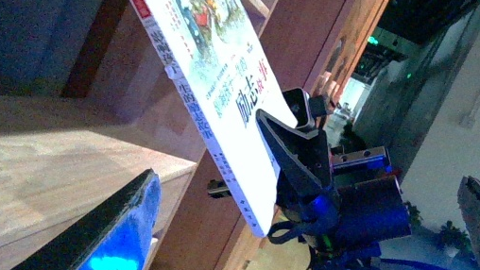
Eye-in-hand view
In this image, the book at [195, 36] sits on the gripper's left.
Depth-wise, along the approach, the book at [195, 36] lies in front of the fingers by 127 mm.
